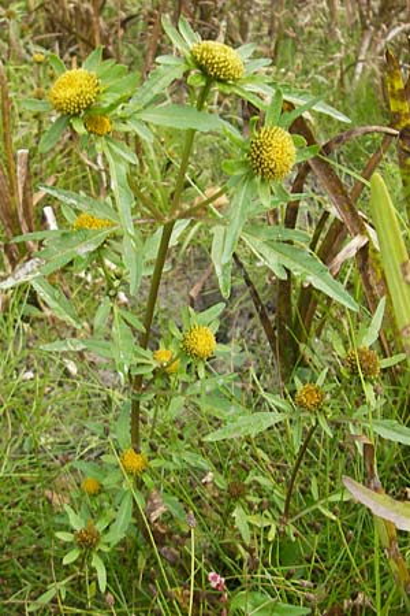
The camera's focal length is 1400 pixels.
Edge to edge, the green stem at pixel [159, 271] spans 0.3 centimeters.
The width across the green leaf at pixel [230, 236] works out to 0.9 centimeters.
